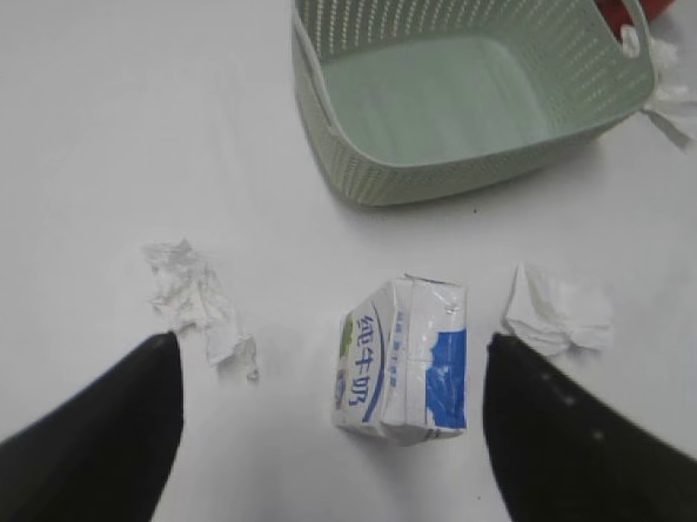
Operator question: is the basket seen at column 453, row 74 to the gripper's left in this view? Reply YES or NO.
NO
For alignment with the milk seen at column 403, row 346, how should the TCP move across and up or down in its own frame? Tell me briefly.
It's 3.3 cm right and 6.9 cm down.
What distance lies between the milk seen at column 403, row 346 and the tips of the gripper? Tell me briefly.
I'd put it at 14.3 cm.
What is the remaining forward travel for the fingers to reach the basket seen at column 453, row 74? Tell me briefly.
Looks like 35.2 cm.
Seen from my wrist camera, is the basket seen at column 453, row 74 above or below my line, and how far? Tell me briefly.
2.4 cm up in the tool frame.
